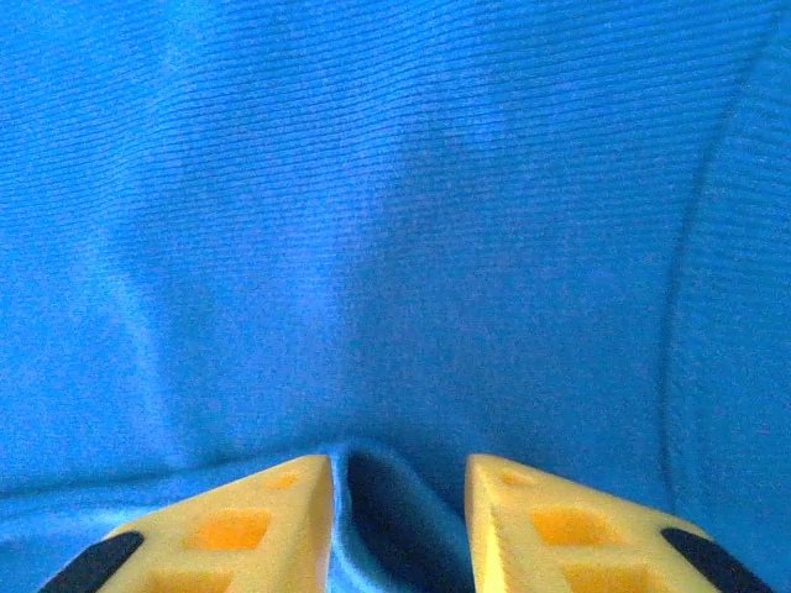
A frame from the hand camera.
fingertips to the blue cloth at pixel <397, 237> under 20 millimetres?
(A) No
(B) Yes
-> (A)
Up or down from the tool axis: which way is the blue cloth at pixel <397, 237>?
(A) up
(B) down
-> (A)
